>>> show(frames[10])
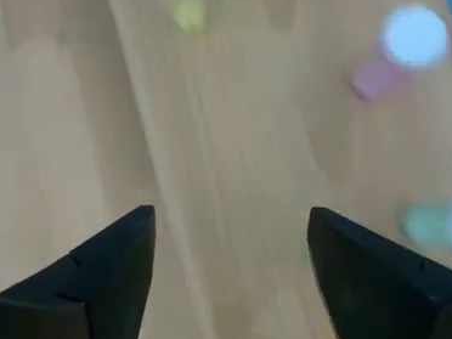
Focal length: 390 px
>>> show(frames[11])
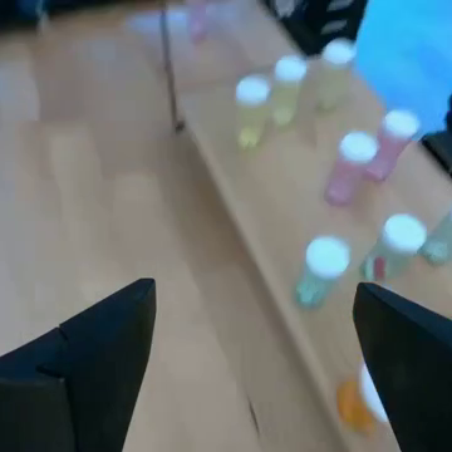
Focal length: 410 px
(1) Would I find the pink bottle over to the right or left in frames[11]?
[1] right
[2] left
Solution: [1] right
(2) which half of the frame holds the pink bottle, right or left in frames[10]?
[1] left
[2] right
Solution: [2] right
